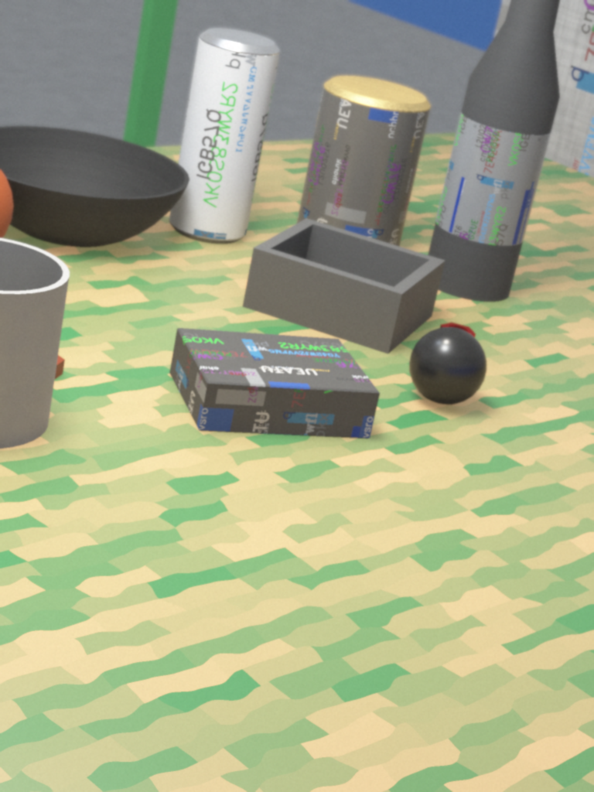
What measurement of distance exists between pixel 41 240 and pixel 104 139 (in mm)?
112

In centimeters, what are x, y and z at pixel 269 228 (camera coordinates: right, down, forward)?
(-1.9, -11.7, 113.2)

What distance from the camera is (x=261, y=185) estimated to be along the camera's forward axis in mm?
1229

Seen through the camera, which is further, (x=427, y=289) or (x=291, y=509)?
(x=427, y=289)

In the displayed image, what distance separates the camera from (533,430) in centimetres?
88.6

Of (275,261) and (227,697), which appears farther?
(275,261)

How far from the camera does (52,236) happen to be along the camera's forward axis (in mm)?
998

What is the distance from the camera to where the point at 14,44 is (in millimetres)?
4948

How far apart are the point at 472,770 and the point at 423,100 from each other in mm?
605

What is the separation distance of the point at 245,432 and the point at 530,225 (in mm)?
526

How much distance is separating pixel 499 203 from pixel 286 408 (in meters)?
0.300

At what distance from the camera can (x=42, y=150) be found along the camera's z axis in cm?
108.6

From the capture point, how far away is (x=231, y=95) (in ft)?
3.392

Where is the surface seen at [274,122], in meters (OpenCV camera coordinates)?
(-0.064, -0.788, 4.665)

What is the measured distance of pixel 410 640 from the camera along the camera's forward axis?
65.8 cm

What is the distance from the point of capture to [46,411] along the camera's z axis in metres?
0.763
